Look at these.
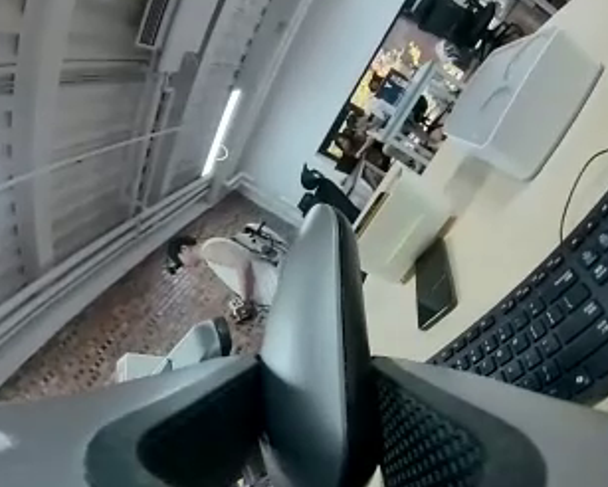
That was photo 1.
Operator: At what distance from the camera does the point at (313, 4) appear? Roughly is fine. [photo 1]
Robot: 3.5 m
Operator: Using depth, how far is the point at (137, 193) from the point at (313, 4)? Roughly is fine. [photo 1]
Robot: 3.5 m
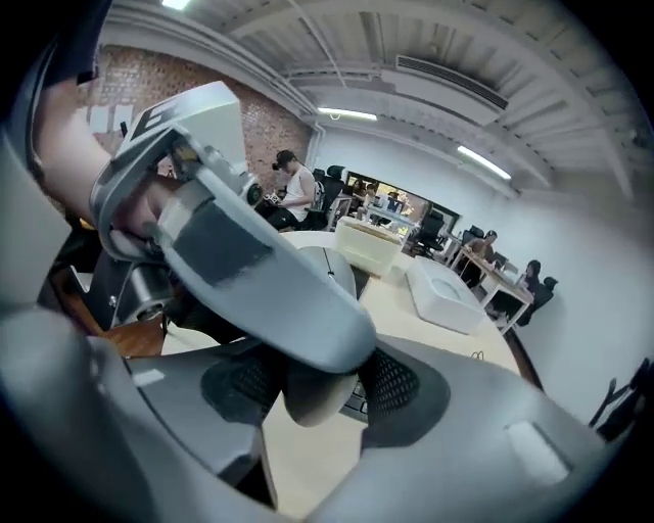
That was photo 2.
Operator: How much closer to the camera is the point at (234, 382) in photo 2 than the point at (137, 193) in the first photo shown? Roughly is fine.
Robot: 3.1 m
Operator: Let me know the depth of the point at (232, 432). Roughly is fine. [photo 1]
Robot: 0.1 m
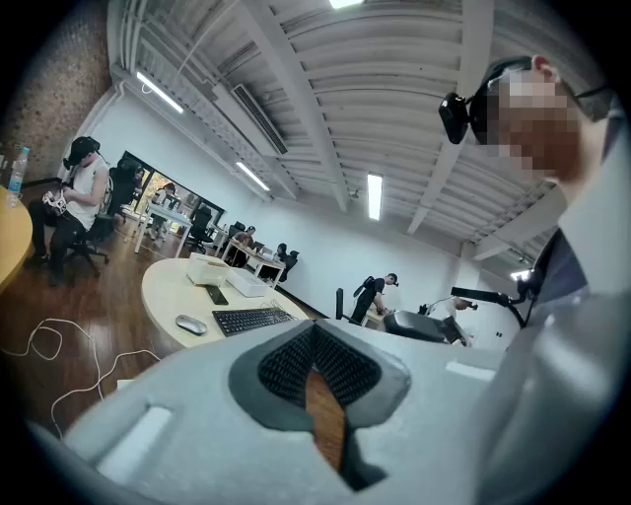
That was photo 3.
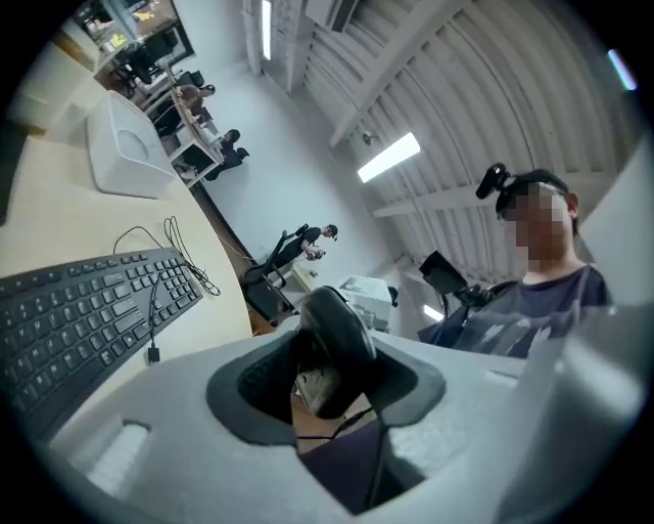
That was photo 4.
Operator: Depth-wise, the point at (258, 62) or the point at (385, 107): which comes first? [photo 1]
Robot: the point at (385, 107)
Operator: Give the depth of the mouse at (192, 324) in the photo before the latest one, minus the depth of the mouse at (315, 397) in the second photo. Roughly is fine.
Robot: 0.3 m
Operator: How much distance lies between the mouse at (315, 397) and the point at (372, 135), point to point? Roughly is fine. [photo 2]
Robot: 4.9 m
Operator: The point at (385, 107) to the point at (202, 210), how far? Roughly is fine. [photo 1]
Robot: 3.2 m
